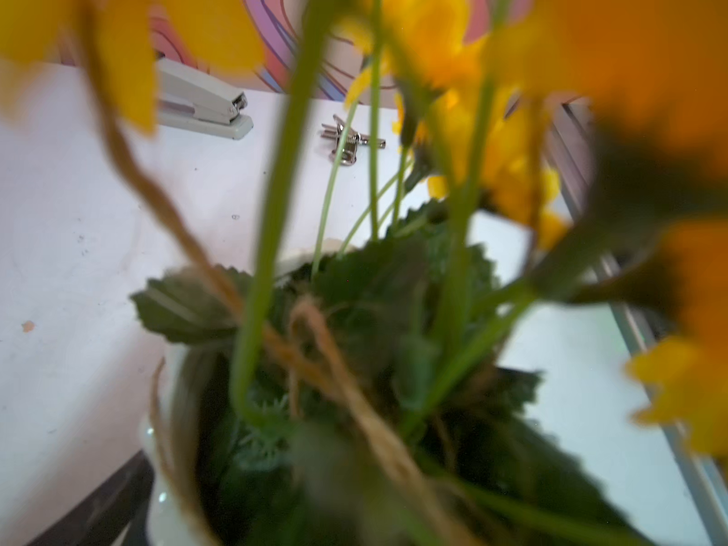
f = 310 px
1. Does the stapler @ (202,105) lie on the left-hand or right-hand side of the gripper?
Left
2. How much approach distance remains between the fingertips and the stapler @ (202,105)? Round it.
26 cm
